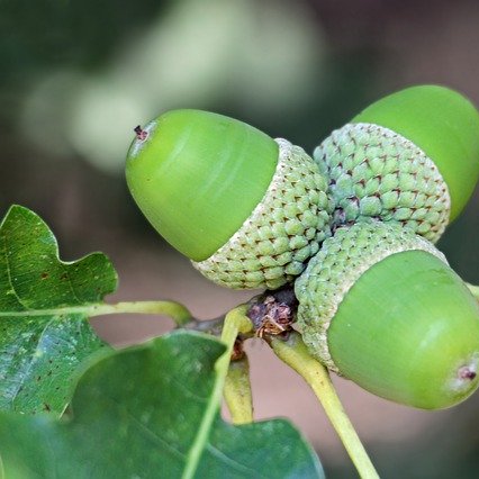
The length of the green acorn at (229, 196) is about 2.6 cm.
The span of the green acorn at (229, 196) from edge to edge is 1.7 cm.
